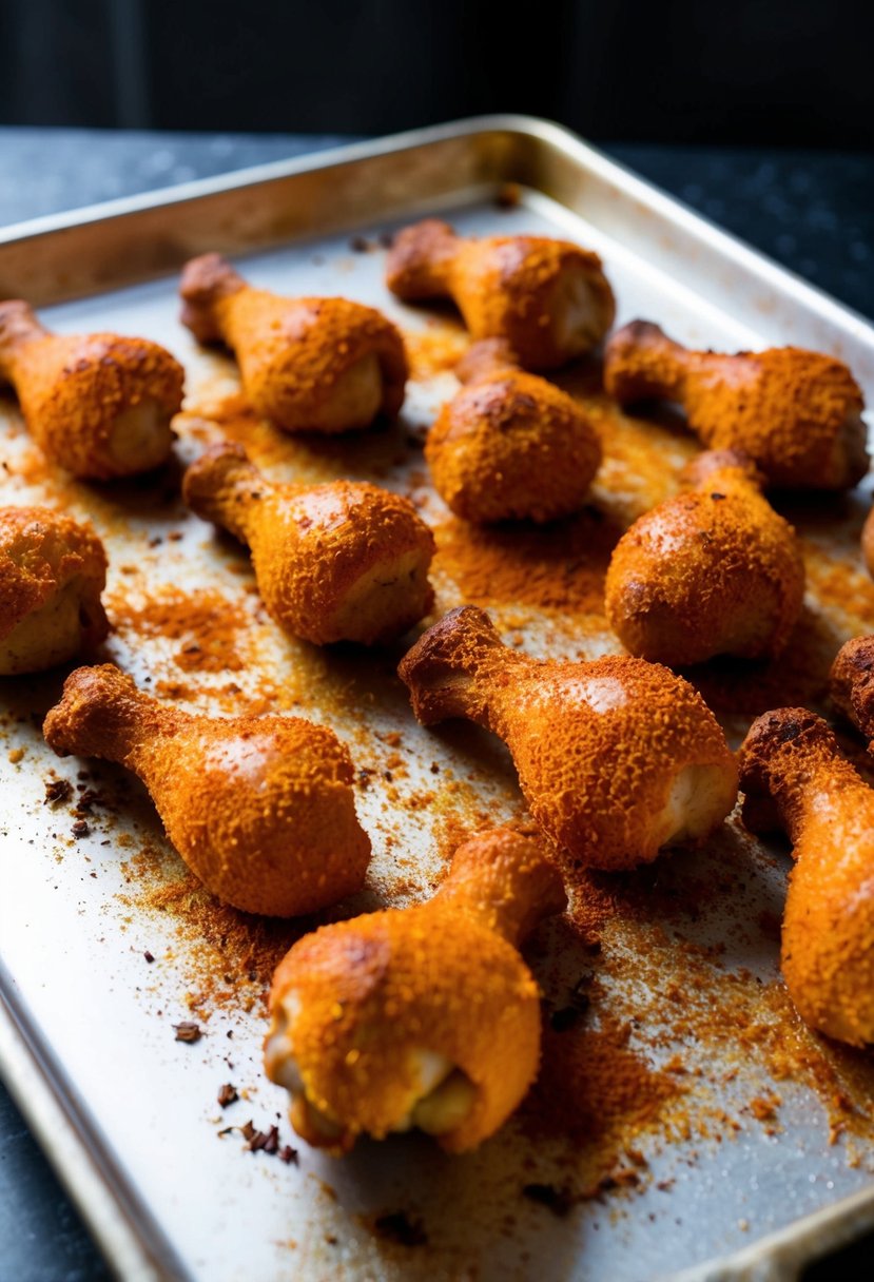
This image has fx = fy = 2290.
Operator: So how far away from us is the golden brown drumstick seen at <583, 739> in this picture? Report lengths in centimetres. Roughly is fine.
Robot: 68 centimetres or so.
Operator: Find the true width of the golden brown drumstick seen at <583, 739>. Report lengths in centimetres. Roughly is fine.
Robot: It measures about 6 centimetres.
